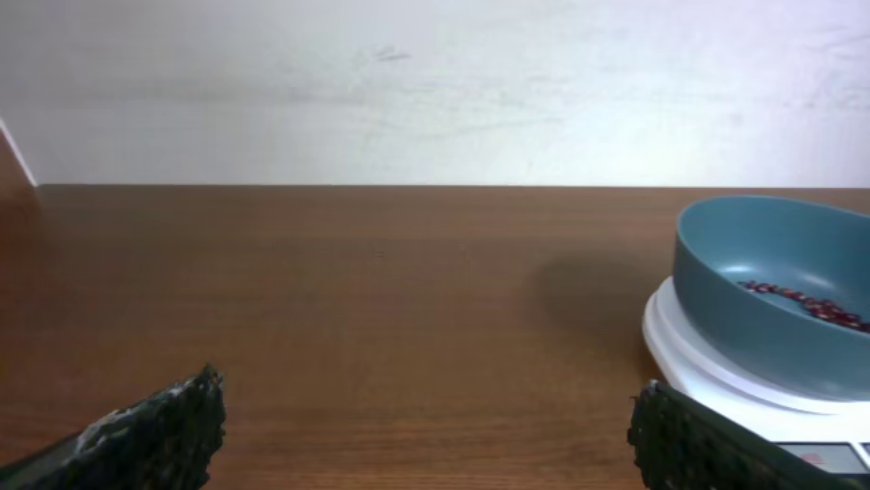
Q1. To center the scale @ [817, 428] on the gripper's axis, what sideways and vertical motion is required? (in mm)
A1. 227 mm to the right and 139 mm down.

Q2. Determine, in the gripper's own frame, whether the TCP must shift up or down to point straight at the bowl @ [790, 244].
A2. Move the gripper down.

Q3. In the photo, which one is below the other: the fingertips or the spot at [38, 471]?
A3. The spot at [38, 471] appears below the fingertips in the photo.

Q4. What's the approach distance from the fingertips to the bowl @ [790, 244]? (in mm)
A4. The bowl is 241 mm ahead.

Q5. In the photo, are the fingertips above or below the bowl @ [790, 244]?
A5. The fingertips appear below the bowl @ [790, 244] in the photo.

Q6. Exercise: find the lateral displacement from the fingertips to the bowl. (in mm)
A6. Roughly 280 mm to the right.

